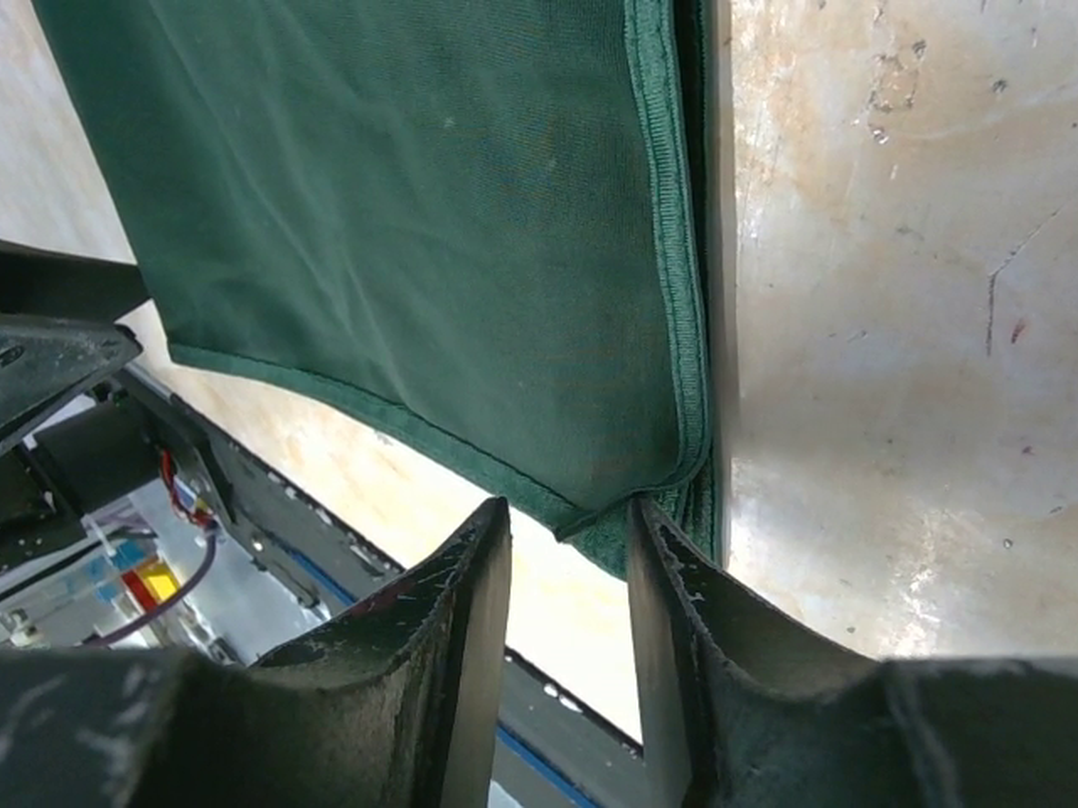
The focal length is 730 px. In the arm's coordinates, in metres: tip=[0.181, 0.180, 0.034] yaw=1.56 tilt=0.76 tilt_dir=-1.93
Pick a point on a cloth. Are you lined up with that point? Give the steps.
Cloth: pixel (396, 167)
Going straight down, the gripper lands at: (633, 460)
Gap right in the picture ≈ -0.072 m
Gap up in the picture ≈ 0.049 m
Picture right, in the arm's axes = (cos(yaw), sin(yaw)) = (cos(1.56), sin(1.56)) = (0.011, 1.000)
Picture up, in the arm's axes = (-sin(yaw), cos(yaw)) = (-1.000, 0.011)
Move = gap right × picture right + gap up × picture up = -0.072 × (0.011, 1.000) + 0.049 × (-1.000, 0.011) = (-0.050, -0.071) m
Goal = tip + move = (0.181, 0.180) + (-0.050, -0.071) = (0.131, 0.109) m
Distance to move = √((-0.050)² + (-0.071)²) = 0.087 m
Lined up (within 0.02 m)? 0.087 ≥ 0.02, so no
